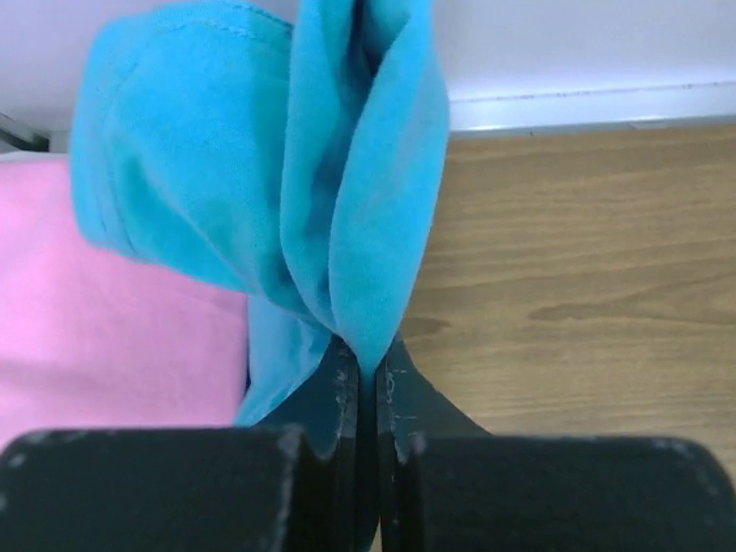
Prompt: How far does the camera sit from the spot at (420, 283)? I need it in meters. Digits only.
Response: 0.32

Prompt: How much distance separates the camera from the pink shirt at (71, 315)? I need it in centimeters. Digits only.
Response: 30

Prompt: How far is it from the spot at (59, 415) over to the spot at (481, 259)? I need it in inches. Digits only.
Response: 10

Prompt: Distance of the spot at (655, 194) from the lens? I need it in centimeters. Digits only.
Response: 31

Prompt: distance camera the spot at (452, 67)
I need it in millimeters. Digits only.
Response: 302

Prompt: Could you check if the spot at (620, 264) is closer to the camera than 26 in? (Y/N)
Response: Y

